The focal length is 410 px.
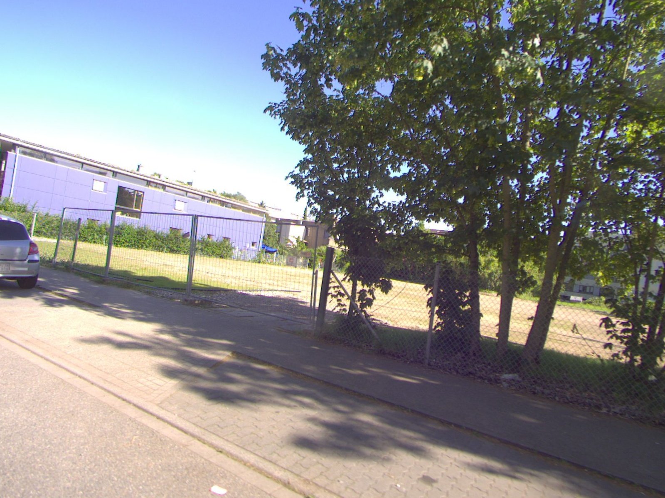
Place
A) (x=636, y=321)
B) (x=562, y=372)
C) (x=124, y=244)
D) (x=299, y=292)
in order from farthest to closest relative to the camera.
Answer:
1. (x=124, y=244)
2. (x=299, y=292)
3. (x=562, y=372)
4. (x=636, y=321)

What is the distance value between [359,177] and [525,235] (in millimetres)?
3456

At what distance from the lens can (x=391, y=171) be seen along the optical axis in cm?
928

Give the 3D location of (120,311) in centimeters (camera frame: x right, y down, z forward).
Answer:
(-392, 113, 767)

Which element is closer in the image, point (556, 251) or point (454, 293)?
point (556, 251)

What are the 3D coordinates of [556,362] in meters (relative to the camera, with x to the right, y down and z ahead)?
(3.68, 1.79, 6.60)

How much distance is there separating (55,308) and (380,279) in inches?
236

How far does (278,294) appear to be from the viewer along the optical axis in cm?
1389

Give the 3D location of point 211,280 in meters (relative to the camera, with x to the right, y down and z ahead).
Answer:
(-4.74, 1.19, 16.19)

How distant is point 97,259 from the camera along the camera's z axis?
1753cm

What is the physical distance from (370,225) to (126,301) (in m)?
5.61

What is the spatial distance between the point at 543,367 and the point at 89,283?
11156 mm

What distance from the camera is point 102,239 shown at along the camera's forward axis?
30.2m

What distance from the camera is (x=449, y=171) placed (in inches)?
242

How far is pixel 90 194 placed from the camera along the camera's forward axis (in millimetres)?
38470

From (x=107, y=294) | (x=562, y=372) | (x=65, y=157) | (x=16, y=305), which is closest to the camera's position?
(x=562, y=372)

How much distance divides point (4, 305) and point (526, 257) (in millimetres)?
10044

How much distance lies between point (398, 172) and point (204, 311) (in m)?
5.13

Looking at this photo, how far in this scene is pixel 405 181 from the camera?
8.38 m

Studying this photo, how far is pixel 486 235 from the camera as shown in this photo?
21.8ft

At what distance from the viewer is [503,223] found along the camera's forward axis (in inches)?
305

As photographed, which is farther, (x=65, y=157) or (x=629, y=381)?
(x=65, y=157)

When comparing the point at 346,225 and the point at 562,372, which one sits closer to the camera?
the point at 562,372
